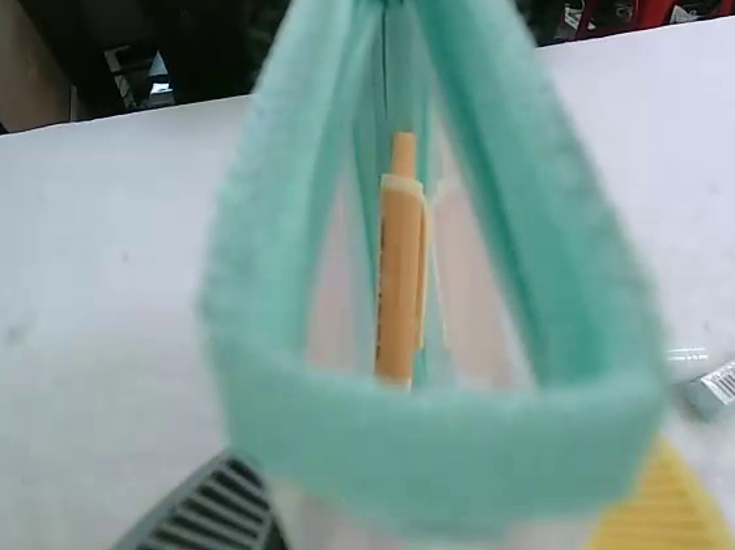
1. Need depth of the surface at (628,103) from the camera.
~441 mm
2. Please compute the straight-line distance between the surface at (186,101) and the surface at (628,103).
~445 mm
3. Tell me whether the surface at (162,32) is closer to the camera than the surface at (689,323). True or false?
false
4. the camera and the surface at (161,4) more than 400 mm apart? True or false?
true
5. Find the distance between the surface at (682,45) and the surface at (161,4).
~459 mm
